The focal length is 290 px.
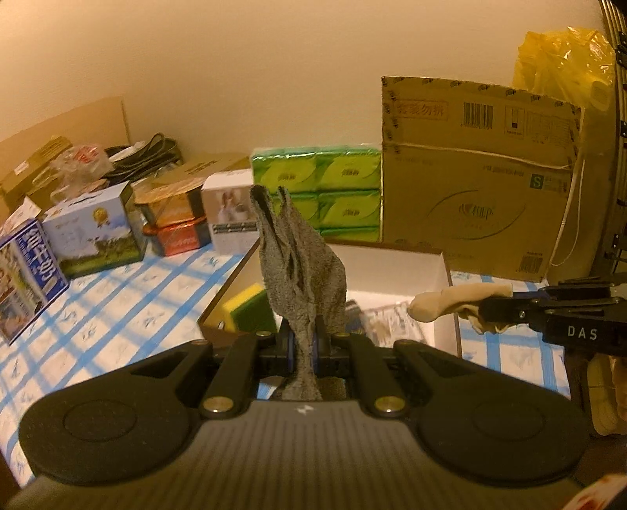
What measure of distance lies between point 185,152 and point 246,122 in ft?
1.363

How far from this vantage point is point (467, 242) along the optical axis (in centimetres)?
54.1

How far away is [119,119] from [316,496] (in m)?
1.924

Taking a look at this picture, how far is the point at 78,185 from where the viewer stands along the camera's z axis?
2.920 feet

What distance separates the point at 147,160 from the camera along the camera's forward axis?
3.819 ft

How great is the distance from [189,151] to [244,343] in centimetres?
147.0

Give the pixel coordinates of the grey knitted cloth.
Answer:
(303, 270)

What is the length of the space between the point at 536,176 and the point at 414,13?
714mm

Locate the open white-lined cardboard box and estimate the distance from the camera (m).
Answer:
(446, 274), 0.418 m

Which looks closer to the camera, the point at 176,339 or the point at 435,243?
the point at 176,339

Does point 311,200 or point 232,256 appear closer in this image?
point 311,200

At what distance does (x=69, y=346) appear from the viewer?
1.487 ft

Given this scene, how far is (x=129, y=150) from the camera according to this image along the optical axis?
47.78 inches

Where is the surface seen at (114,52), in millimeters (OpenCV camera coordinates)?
(-1121, -1155, 1152)

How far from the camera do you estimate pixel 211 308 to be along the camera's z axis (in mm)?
396

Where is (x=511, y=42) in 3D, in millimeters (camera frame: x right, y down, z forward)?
(680, -676, 593)

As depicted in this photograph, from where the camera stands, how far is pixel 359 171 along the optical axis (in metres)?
0.568

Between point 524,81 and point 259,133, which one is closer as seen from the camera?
point 524,81

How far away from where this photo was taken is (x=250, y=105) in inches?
43.91
